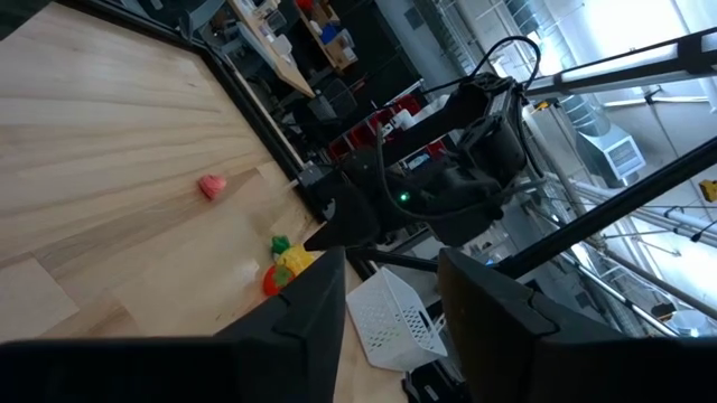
Q: Calculate the distance from the surface at x=106, y=44 to the surface at x=196, y=300.
A: 33.9 cm
Q: What's the z-distance of the surface at x=100, y=41 from the camera?
A: 42.2 cm
Q: How far away does the surface at x=633, y=114 sit from the point where this was shot?
A: 345.1 cm
Q: Give me the depth of the surface at x=196, y=300.
A: 32.3 cm
Q: Give an estimate of the distance between the surface at x=225, y=216 and the surface at x=133, y=319.
A: 20.0 cm
Q: Depth to the surface at x=627, y=75, please.
A: 221.6 cm
Q: how much further is the surface at x=225, y=216 than the surface at x=133, y=319 from the cam
A: 18.8 cm
Q: From this vantage point, how far off is the surface at x=106, y=44?
A: 43.1 cm
